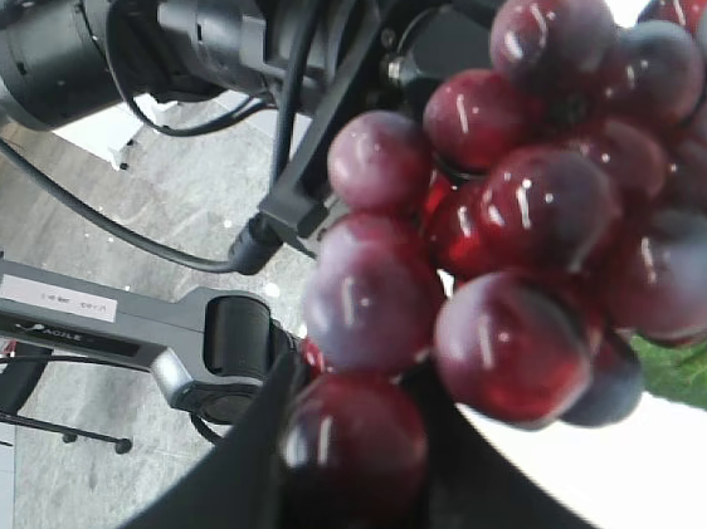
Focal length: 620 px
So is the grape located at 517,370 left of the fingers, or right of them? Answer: right
